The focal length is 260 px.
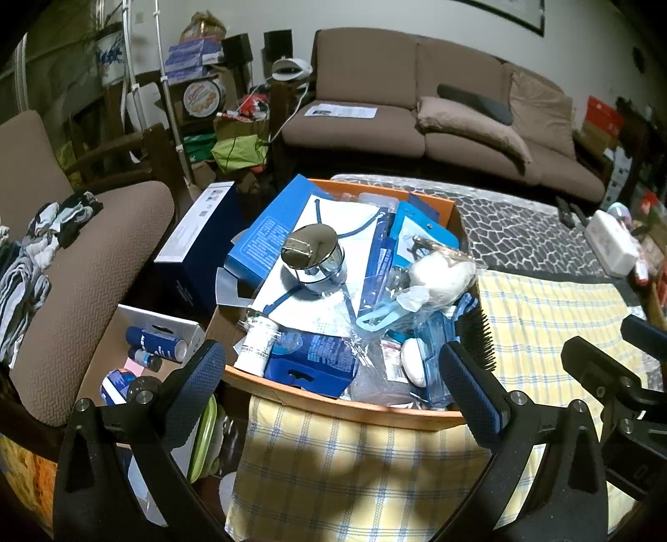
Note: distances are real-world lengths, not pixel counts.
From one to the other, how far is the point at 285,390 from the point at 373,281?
4.42 inches

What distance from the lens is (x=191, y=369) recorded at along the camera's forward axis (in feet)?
0.25

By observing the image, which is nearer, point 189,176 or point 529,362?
point 529,362

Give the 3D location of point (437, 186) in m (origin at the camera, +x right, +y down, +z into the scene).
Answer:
(0.257, -0.200, 0.562)

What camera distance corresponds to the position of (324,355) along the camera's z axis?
187mm

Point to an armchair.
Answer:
(84, 259)

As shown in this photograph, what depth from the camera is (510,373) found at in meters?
0.25

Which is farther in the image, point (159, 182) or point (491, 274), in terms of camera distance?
point (159, 182)

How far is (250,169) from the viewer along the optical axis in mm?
1175

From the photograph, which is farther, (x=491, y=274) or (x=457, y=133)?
(x=457, y=133)

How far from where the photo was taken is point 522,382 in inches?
9.44

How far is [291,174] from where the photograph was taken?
1.15 m

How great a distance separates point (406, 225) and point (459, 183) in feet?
3.04

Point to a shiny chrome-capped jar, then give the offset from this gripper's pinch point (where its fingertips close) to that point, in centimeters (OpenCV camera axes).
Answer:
(313, 260), offset (-1.3, -4.1, 5.7)

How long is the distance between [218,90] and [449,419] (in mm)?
1602

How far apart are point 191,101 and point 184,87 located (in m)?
0.11

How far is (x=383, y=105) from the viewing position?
1246 mm

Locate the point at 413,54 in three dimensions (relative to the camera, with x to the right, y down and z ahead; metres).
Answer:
(0.478, -1.249, 1.056)

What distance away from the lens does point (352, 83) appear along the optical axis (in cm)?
121.1
